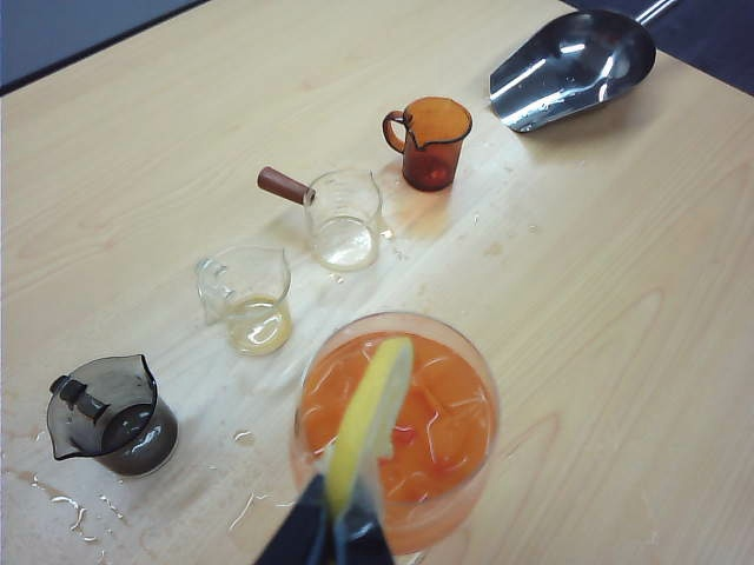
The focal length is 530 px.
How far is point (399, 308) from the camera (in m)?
0.420
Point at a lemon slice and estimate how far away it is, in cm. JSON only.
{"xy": [370, 417], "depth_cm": 9.9}
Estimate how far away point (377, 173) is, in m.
0.500
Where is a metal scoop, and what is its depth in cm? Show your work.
Position in the image: (590, 55)
Edges: (490, 95), (648, 33)
Apparent span = √((648 - 490)² + (95 - 33)²) = 170 px
True span ≈ 17.4 cm
Depth = focal length · true span / apparent span = 530 · 17.4 / 170 = 54.2 cm
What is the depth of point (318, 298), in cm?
42.1
